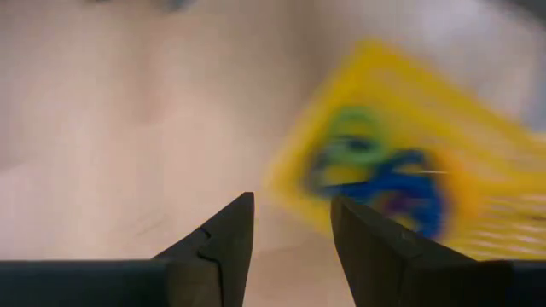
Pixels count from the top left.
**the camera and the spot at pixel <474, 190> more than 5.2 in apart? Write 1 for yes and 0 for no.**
1

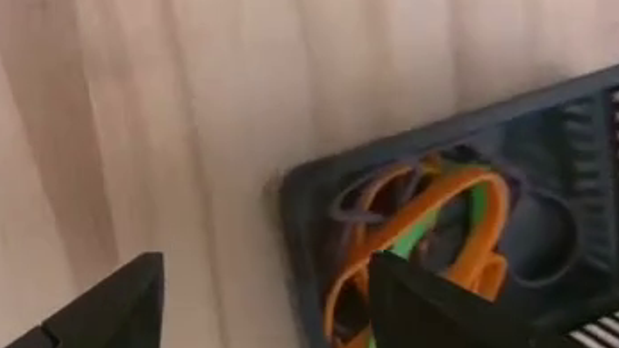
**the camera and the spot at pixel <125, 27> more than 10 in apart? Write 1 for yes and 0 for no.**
0

